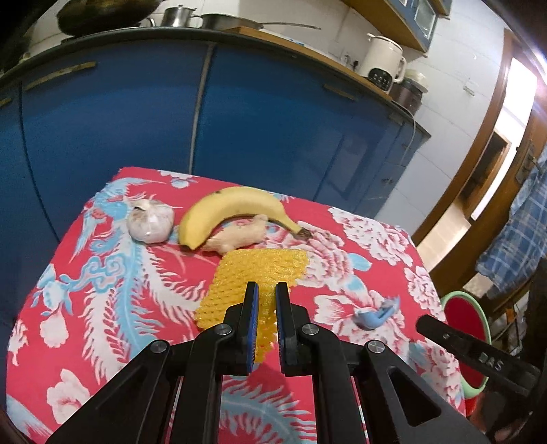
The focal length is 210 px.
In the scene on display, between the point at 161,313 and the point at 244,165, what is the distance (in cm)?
42.7

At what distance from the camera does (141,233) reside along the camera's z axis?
0.185 m

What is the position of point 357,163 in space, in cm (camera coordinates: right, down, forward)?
(34.8, -27.9, 74.8)

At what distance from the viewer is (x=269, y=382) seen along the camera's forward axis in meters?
0.141

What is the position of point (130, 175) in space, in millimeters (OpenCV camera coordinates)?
(-224, -94, 280)

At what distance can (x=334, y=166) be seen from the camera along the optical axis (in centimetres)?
69.3

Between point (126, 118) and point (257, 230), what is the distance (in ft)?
1.058

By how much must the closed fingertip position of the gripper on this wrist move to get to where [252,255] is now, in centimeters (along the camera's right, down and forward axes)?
(-1.1, -2.0, 1.6)

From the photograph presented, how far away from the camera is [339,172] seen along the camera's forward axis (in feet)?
2.409

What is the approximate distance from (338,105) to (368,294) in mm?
514

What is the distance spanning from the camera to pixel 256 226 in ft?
0.802

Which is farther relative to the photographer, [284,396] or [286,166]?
[286,166]

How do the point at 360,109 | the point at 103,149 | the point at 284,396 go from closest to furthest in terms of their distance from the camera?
1. the point at 284,396
2. the point at 103,149
3. the point at 360,109

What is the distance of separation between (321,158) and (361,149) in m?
0.215

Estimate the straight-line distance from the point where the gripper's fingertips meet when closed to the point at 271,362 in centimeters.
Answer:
7.7

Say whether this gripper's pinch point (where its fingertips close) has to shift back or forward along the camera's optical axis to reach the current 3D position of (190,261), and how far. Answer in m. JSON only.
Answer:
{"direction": "forward", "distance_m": 0.075}

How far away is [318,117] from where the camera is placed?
499 mm

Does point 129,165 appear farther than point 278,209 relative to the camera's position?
Yes

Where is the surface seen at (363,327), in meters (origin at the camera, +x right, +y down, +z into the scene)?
(0.103, 0.103, 0.199)

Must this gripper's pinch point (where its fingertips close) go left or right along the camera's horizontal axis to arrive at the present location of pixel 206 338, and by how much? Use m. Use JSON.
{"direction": "left", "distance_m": 0.023}

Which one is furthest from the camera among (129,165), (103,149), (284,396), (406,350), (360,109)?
(360,109)

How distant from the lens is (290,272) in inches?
5.17

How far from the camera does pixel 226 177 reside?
505mm

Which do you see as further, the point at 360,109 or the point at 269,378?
the point at 360,109

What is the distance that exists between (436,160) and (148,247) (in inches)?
54.12

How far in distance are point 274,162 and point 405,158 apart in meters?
0.890

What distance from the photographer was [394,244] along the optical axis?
334 mm
